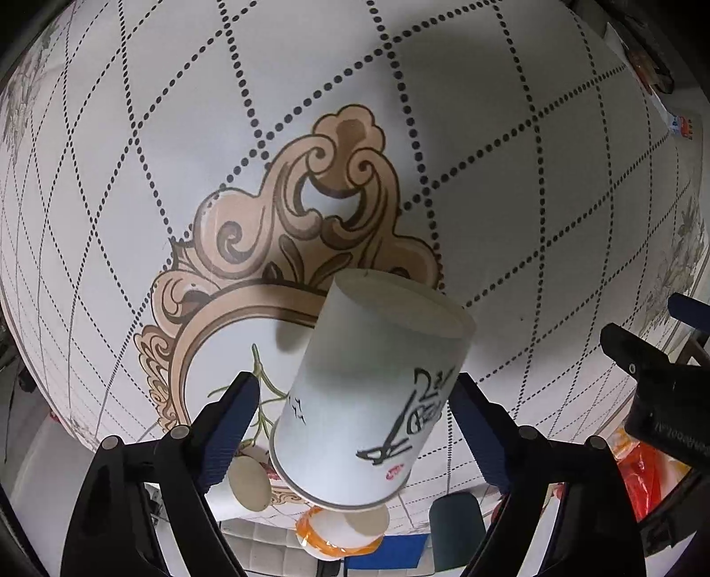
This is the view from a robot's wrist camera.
If I drew a straight line from the white paper cup at (368, 391) to the surface at (288, 101), how long would it be? In centimeters, please. Digits only.
10.1
If I drew a straight line from the surface at (467, 81) to the surface at (390, 94), how long would it be? In centimeters, please. Digits only.
3.2
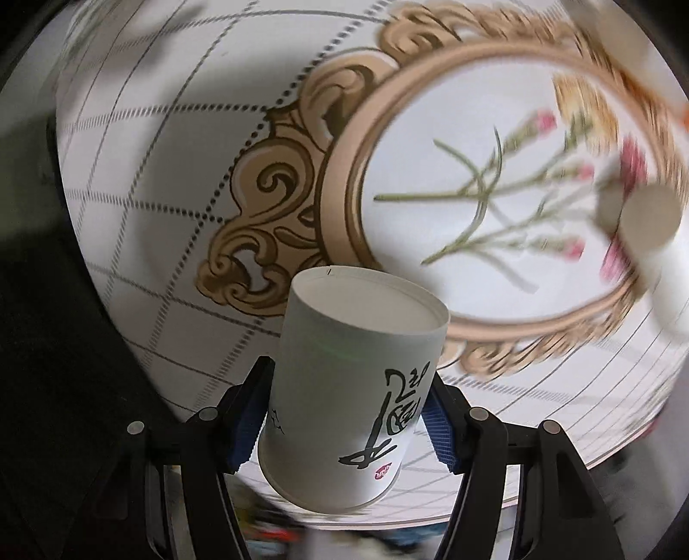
If I drew a straight line from the white paper cup at (351, 387) to the surface at (482, 208), how long would it be? In centimeters, please. Digits only.
7.3
If I drew a straight line from the surface at (473, 416) to the patterned bench at (172, 151), how long would it be? In centimeters, please. Digits only.
14.6
